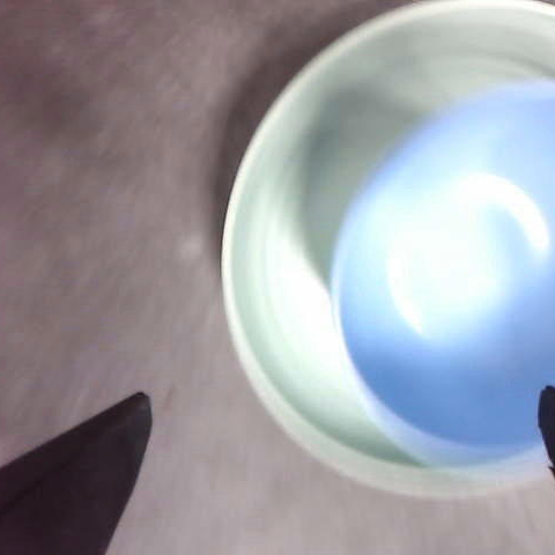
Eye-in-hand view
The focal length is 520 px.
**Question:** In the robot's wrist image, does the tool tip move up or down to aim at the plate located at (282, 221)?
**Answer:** up

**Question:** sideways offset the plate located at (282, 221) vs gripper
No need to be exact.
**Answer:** 0.03 meters to the left

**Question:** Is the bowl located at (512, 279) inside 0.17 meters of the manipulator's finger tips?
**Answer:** yes

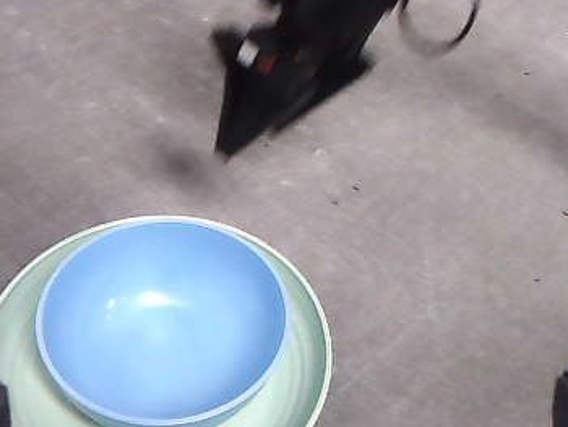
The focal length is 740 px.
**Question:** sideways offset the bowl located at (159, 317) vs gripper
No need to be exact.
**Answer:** 0.08 meters to the left

